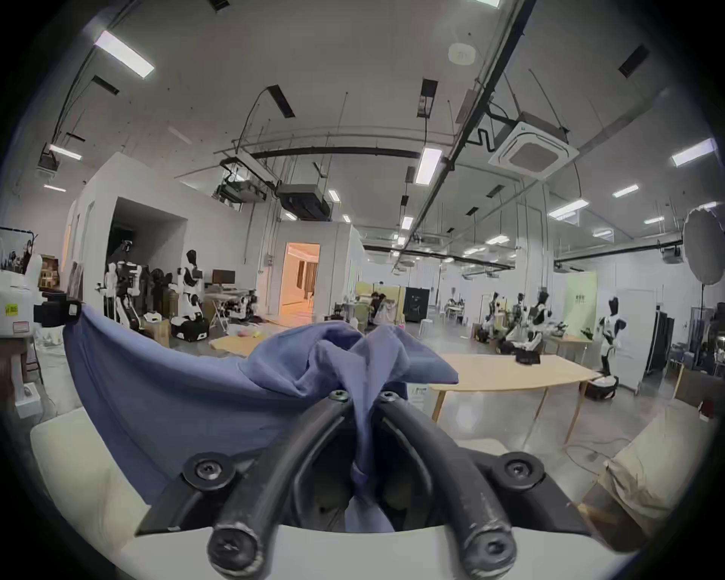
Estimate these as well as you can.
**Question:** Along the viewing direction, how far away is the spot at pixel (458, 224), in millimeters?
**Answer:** 8278 mm

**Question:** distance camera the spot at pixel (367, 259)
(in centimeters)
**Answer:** 826.0 cm

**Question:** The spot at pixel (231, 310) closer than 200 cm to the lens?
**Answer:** No

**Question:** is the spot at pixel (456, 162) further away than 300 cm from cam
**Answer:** Yes

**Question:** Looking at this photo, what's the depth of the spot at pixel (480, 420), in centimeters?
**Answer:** 184.7 cm

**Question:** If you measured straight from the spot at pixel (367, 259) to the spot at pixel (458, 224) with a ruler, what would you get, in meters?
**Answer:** 4.226 m

